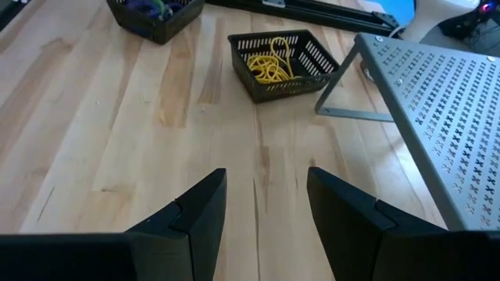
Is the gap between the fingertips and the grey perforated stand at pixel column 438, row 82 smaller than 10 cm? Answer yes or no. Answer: No
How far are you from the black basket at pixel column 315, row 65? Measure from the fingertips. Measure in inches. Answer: 14.4 in
